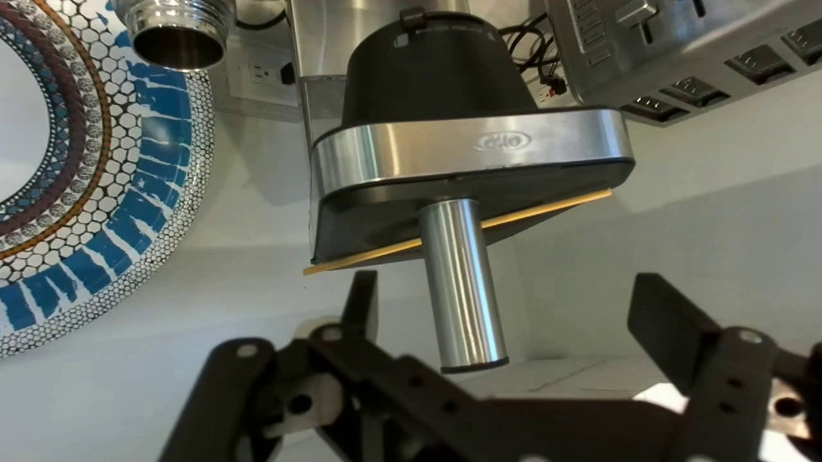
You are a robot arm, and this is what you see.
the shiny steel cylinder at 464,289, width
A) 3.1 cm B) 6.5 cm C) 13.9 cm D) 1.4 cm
A
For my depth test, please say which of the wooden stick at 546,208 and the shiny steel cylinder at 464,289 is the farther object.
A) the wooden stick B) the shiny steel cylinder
A
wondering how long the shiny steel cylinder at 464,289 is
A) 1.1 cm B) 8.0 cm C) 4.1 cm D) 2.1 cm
B
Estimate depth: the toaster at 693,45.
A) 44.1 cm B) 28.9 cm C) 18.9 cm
A
